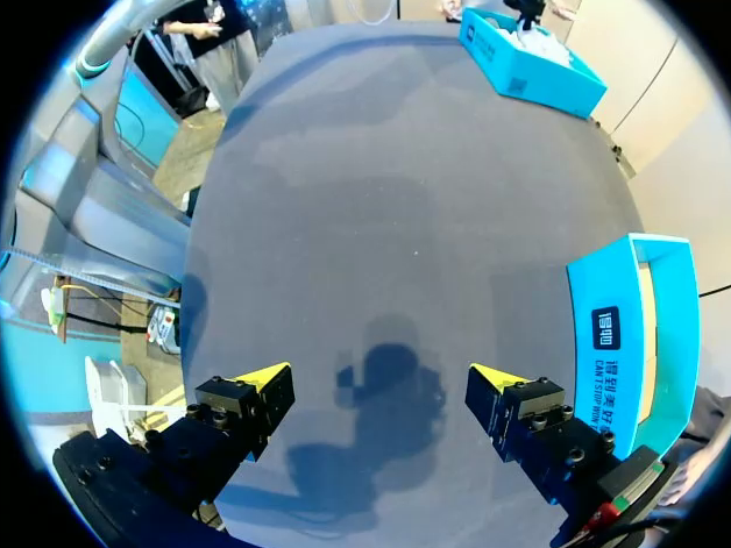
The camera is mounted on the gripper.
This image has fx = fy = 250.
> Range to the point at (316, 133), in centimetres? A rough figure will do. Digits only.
39
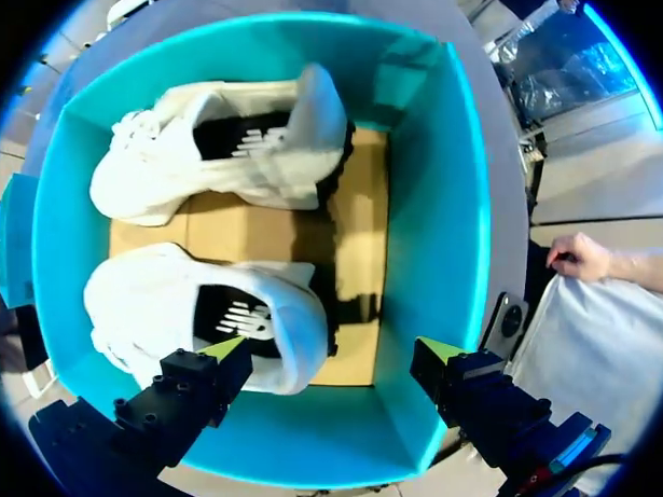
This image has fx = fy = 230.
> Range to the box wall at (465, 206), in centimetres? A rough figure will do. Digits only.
10
